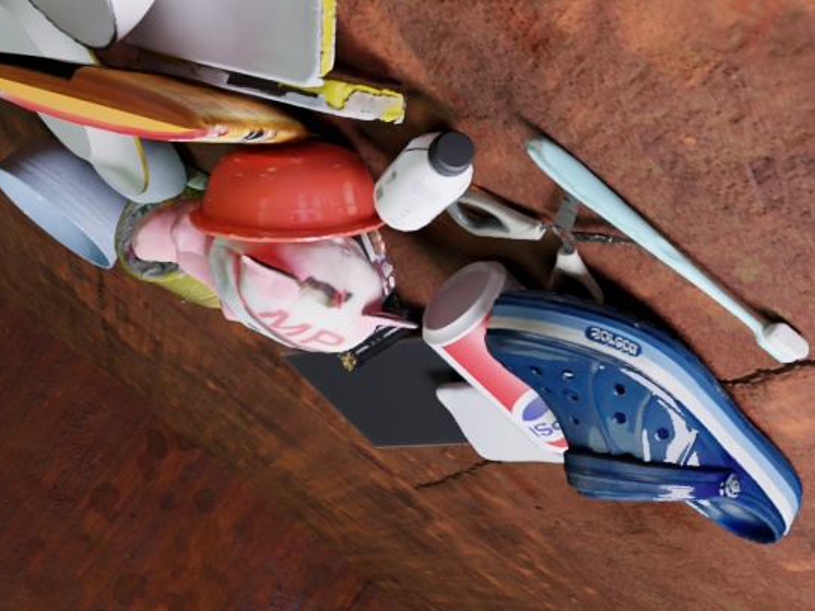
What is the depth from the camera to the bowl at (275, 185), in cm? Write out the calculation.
Opposite edges: (191, 214), (374, 198)
True size parallel to the image plane ≈ 11.8 cm
Size in pixels = sqrt((374 - 191)^2 + (214 - 198)^2) = 184 px
Focal length ≈ 1380 px
Depth = focal length * true size / size in pixels = 1380 * 11.8 / 184 = 88.5 cm
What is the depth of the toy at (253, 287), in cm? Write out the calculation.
Opposite edges: (125, 253), (389, 298)
True size parallel to the image plane ≈ 18.7 cm
Size in pixels = sqrt((389 - 125)^2 + (298 - 253)^2) = 268 px
Depth = focal length * true size / size in pixels = 1380 * 18.7 / 268 = 96.3 cm
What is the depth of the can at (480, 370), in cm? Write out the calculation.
Opposite edges: (462, 267), (522, 461)
True size parallel to the image plane ≈ 13.4 cm
Size in pixels = sqrt((522 - 462)^2 + (461 - 267)^2) = 203 px
Depth = focal length * true size / size in pixels = 1380 * 13.4 / 203 = 91.1 cm
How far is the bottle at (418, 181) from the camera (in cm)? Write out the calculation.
Opposite edges: (380, 218), (469, 138)
True size parallel to the image plane ≈ 6.9 cm
Size in pixels = sqrt((469 - 380)^2 + (218 - 138)^2) = 120 px
Depth = focal length * true size / size in pixels = 1380 * 6.9 / 120 = 79.3 cm
